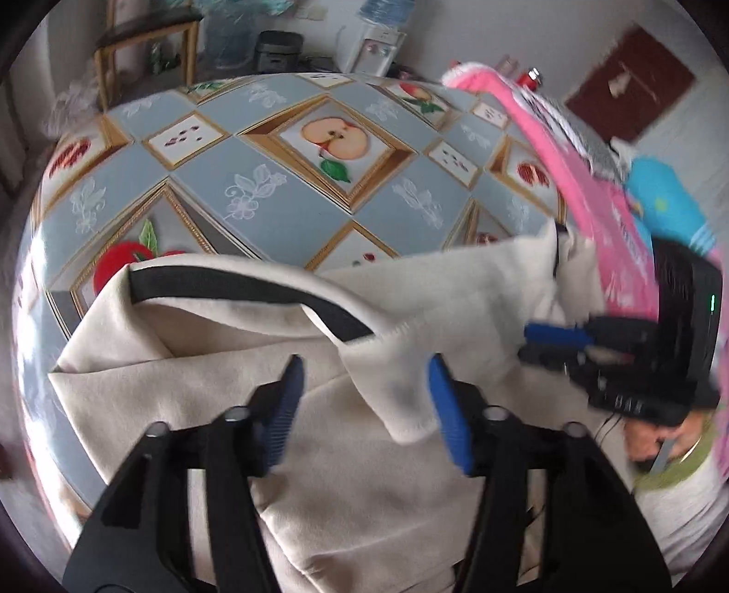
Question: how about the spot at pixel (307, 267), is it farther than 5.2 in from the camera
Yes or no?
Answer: yes

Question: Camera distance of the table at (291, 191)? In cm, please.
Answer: 20.1 cm

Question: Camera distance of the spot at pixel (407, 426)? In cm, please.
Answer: 13.0 cm

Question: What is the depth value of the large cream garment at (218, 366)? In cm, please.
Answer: 12.3 cm

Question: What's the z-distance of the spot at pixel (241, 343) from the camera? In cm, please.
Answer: 13.7 cm

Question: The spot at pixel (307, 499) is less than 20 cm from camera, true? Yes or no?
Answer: yes

